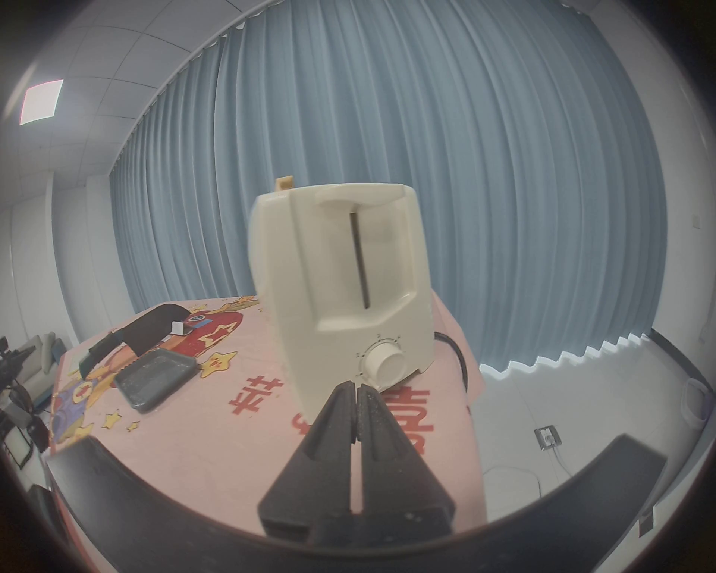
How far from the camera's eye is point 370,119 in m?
0.71

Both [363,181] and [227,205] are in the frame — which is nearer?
[363,181]

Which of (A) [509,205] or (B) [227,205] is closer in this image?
(A) [509,205]

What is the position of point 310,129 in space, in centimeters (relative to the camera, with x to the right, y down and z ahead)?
(-23.2, -77.4, 78.3)

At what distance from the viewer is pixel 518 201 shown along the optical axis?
667 millimetres

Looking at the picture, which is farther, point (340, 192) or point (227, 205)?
point (227, 205)

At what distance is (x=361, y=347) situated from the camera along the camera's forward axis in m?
0.12

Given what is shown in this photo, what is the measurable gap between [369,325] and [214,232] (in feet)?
4.61

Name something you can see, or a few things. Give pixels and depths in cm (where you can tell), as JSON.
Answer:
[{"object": "round white dial", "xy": [383, 365], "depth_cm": 11.9}, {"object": "black cord", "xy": [457, 348]}, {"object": "cream toaster", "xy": [344, 284], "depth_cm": 11.9}]

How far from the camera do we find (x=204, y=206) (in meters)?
1.04

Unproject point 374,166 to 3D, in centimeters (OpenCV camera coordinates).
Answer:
(7.7, -53.8, 78.9)

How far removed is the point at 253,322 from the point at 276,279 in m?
0.29

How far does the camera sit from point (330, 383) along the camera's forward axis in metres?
0.12

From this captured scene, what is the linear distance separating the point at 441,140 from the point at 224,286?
1552mm

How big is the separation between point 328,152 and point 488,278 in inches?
38.51

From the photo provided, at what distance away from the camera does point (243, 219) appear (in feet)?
3.41

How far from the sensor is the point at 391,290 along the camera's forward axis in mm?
137

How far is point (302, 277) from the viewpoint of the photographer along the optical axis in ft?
0.34
